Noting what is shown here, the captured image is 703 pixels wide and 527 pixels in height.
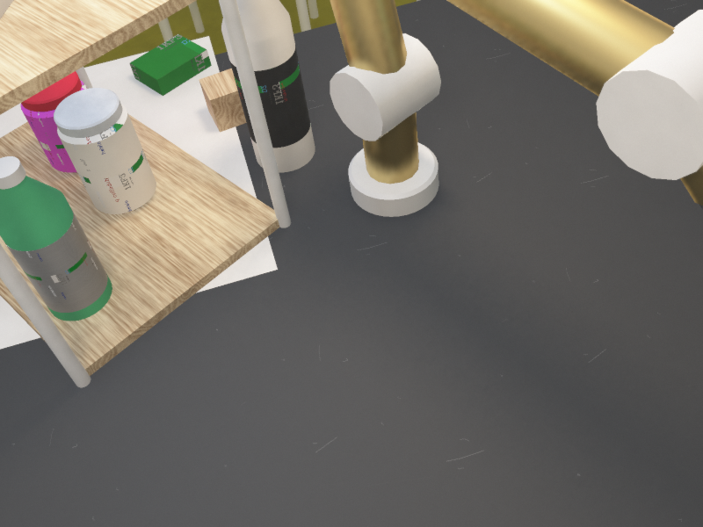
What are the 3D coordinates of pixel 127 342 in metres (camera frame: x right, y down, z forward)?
(-0.232, 0.082, 0.803)

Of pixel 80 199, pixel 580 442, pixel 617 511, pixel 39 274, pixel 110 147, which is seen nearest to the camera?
pixel 617 511

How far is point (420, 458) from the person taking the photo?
68.6 cm

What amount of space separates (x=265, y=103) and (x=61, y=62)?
0.308m

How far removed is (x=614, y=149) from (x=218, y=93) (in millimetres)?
602

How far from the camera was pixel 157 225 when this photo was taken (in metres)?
0.902

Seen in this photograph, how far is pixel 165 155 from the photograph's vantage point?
984 millimetres

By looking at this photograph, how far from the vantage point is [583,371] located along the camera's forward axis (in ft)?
2.379

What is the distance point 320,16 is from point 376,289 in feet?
6.249

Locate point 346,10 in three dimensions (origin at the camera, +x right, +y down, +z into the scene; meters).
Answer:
(-0.005, -0.239, 0.731)

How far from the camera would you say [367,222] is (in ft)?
2.901

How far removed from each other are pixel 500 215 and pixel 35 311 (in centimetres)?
49.3

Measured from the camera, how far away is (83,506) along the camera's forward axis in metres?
0.693

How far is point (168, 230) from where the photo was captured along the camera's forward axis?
894 mm

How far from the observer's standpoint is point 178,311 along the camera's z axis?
2.721ft

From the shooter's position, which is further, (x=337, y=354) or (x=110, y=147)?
(x=110, y=147)

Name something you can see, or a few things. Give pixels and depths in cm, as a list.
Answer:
- bottle [50,245]: 73.9 cm
- box [170,64]: 109.1 cm
- jar [105,150]: 84.5 cm
- cube [223,99]: 99.2 cm

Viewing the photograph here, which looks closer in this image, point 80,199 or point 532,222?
point 532,222
